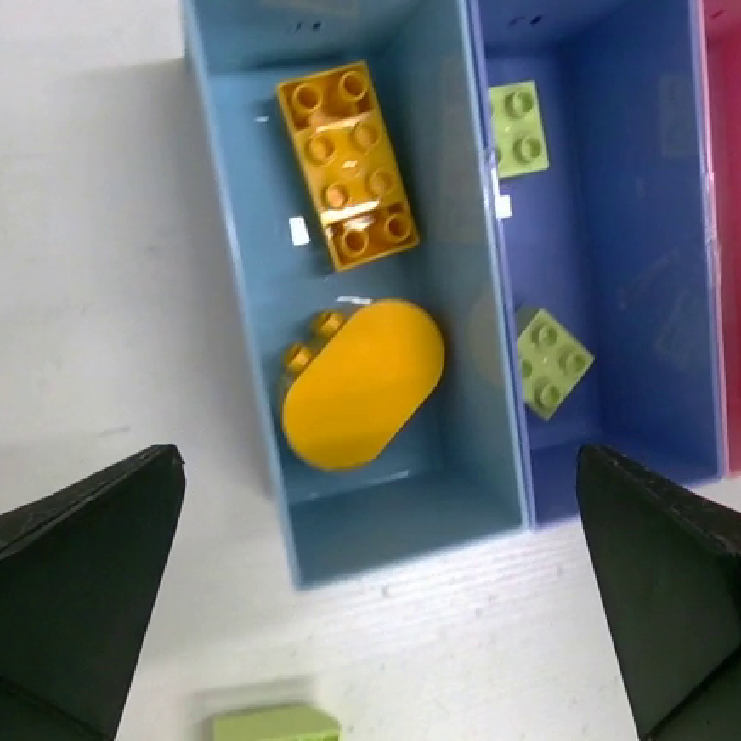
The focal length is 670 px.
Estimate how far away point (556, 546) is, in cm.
29.7
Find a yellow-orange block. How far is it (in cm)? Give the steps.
Location: (330, 106)
Endpoints: (320, 74), (376, 257)
Span in pixels = √((376 − 320)² + (257 − 74)²) = 191 px
Physical span ≈ 6.2 cm
Depth = focal length × physical span ÷ span in pixels = 670 × 6.2 ÷ 191 = 21.7 cm
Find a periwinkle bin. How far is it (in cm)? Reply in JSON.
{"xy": [442, 488], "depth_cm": 24.5}
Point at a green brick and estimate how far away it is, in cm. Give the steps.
Location: (515, 104)
Endpoints: (513, 83), (524, 174)
Span in pixels = √((524 − 513)² + (174 − 83)²) = 92 px
Physical span ≈ 3.2 cm
Depth = focal length × physical span ÷ span in pixels = 670 × 3.2 ÷ 92 = 23.3 cm
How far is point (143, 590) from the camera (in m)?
0.131
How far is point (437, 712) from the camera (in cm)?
29.2
